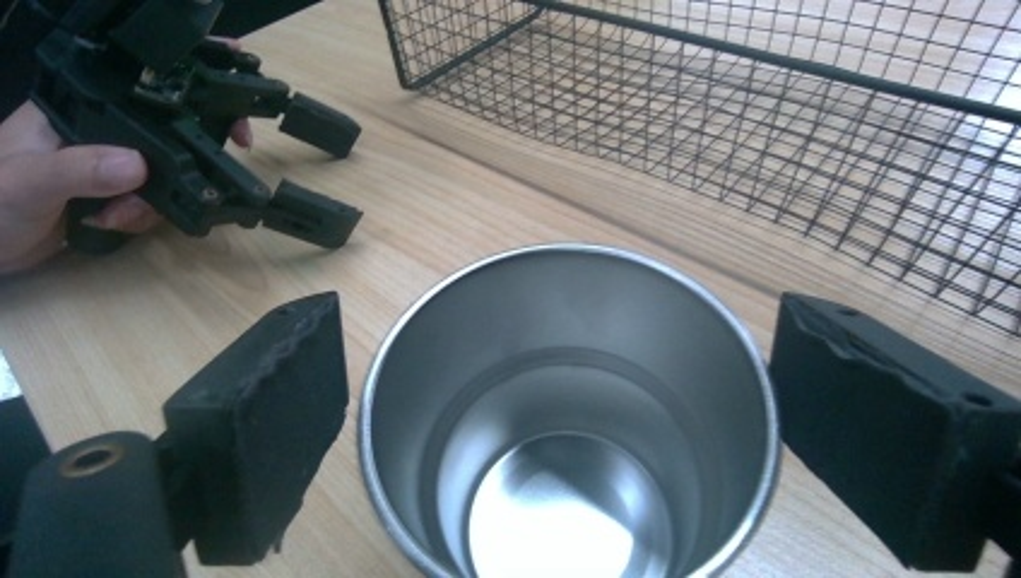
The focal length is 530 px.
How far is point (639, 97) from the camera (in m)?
0.321
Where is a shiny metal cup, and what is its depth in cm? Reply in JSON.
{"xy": [569, 429], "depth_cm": 15.7}
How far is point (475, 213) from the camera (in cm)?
26.5
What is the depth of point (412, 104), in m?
0.348
